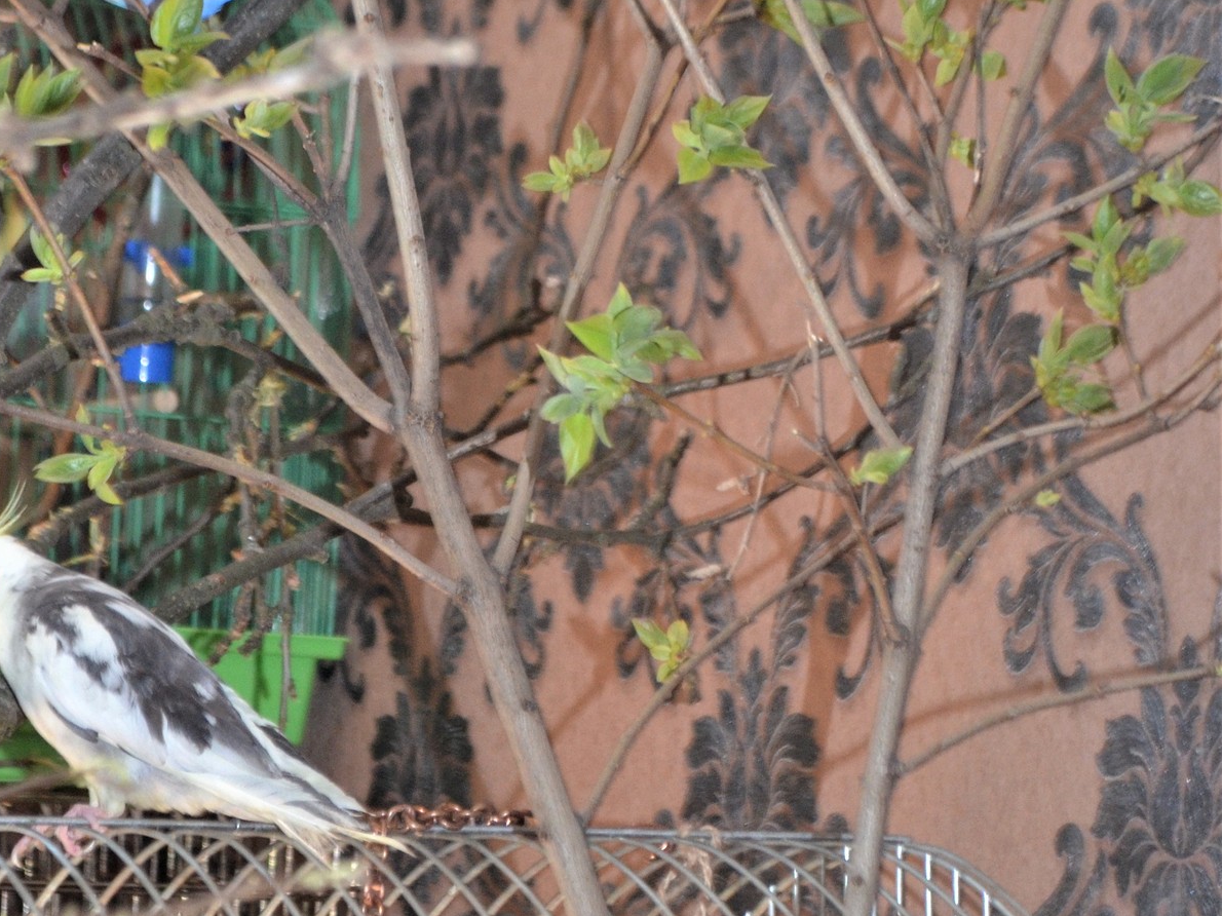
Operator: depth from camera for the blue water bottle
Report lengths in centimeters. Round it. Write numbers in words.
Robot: One hundred eighty-three centimetres
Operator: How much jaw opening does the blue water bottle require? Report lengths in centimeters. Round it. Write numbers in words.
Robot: Three centimetres
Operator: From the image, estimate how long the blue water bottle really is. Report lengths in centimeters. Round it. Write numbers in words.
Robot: Twelve centimetres
